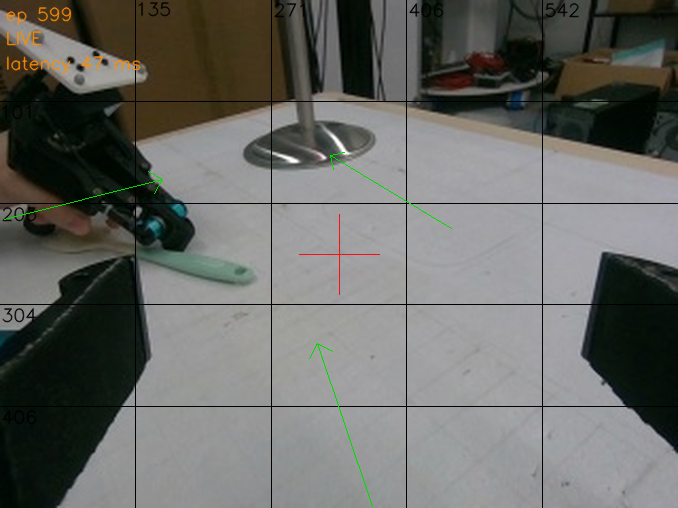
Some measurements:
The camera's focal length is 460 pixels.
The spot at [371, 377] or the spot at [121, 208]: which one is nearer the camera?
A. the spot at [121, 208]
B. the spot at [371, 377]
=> B. the spot at [371, 377]
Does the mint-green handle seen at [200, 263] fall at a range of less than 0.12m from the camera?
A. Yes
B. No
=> B. No
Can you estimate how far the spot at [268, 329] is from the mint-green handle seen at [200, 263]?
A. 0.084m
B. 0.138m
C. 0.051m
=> A. 0.084m
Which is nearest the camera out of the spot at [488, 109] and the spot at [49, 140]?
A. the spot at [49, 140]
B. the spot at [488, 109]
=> A. the spot at [49, 140]
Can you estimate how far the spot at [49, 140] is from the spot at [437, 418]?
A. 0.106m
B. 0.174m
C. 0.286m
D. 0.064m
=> C. 0.286m
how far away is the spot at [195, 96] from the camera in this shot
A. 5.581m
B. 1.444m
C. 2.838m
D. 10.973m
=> B. 1.444m
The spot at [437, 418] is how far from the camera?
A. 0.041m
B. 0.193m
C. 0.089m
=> B. 0.193m
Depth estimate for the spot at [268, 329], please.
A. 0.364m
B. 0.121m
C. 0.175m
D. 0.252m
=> D. 0.252m
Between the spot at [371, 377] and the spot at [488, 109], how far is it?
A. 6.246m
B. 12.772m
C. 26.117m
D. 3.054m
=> D. 3.054m
